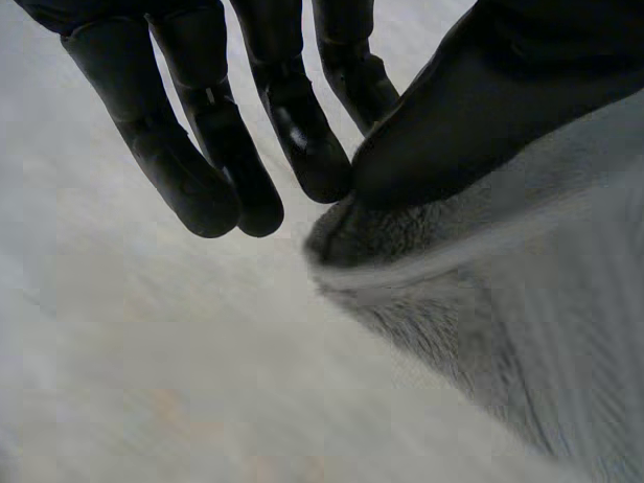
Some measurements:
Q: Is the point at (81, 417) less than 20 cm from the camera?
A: no
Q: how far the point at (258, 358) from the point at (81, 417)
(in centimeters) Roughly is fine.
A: 25 cm
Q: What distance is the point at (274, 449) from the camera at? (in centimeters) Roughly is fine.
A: 51 cm
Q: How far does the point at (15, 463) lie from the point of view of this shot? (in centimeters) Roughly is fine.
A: 53 cm
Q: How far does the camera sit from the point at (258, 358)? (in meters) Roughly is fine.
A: 0.55 m
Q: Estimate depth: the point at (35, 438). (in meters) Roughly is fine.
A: 0.54 m
